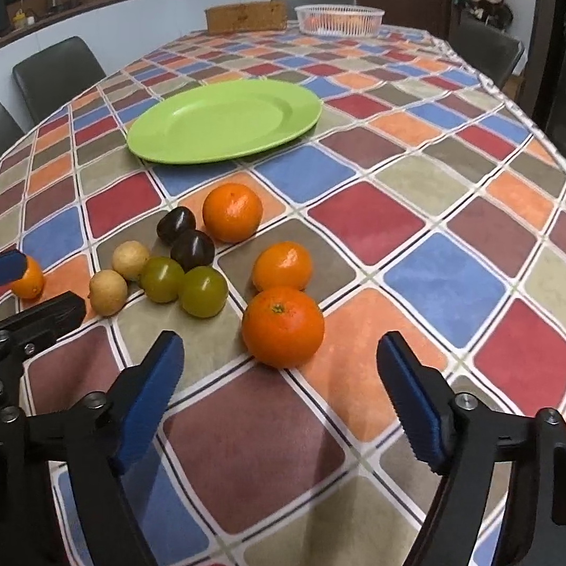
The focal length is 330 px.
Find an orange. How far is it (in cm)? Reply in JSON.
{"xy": [282, 328], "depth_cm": 14.4}
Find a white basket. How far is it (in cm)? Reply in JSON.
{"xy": [317, 19], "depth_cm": 73.6}
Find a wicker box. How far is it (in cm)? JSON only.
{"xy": [253, 17], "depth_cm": 83.2}
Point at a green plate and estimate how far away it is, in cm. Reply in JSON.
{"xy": [221, 121], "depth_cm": 35.4}
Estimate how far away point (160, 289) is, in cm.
17.9
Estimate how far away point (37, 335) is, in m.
0.100
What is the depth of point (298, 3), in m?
1.062
